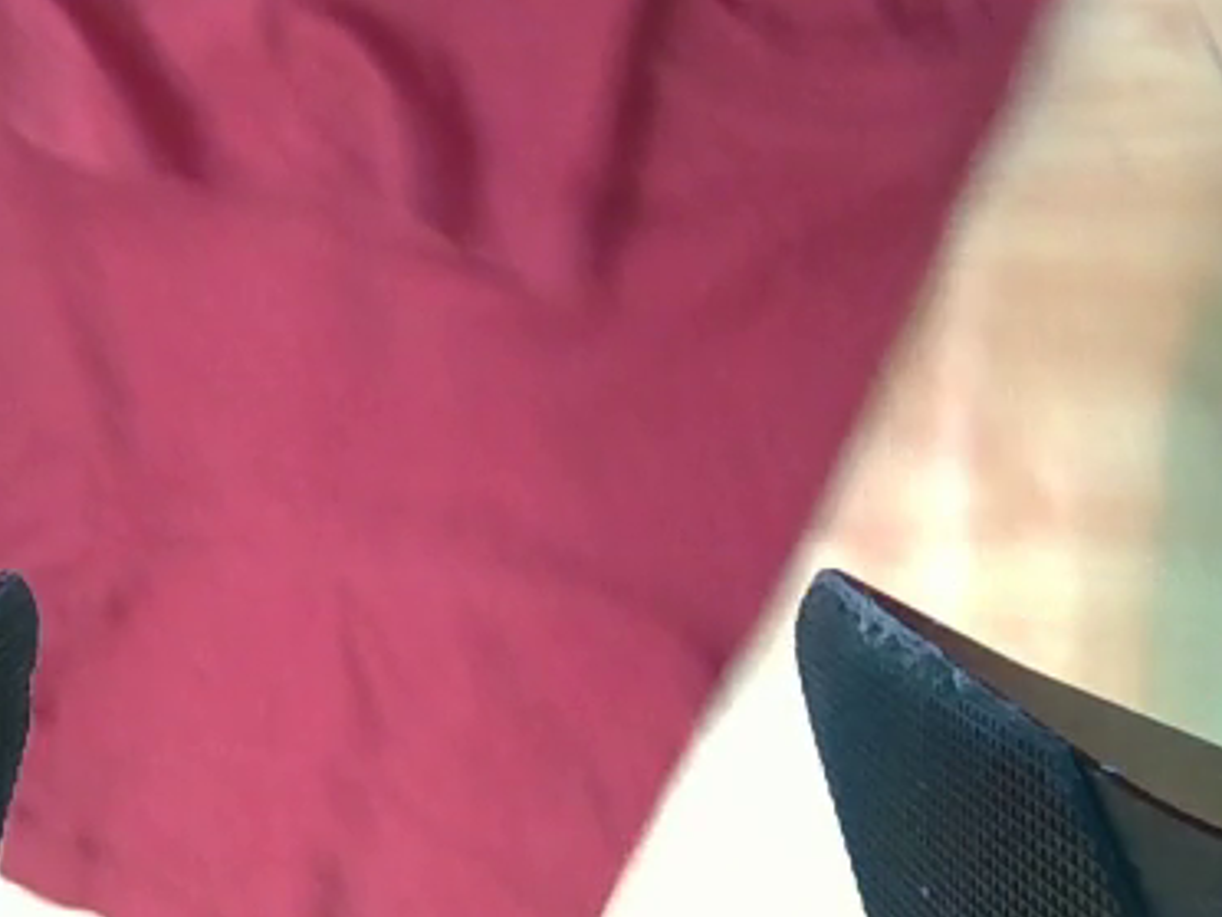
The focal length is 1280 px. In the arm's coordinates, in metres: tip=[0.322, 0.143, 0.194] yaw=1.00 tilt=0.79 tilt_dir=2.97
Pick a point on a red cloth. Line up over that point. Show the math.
Red cloth: at (300, 149)
Going straight down, the gripper lands at: (687, 411)
Offset right in the picture ≈ -0.105 m
Offset up in the picture ≈ 0.065 m
Picture right, in the arm's axes = (cos(yaw), sin(yaw)) = (cos(1.00), sin(1.00)) = (0.540, 0.841)
Picture up, in the arm's axes = (-sin(yaw), cos(yaw)) = (-0.841, 0.540)
Move = offset right * picture right + offset up * picture up = -0.105 * (0.540, 0.841) + 0.065 * (-0.841, 0.540) = (-0.111, -0.053) m
Target = tip + move = (0.322, 0.143) + (-0.111, -0.053) = (0.211, 0.090) m
Distance to move = sqrt((-0.111)^2 + (-0.053)^2) = 0.123 m
Lined up already (within 0.02 m)? 0.123 >= 0.02, so no
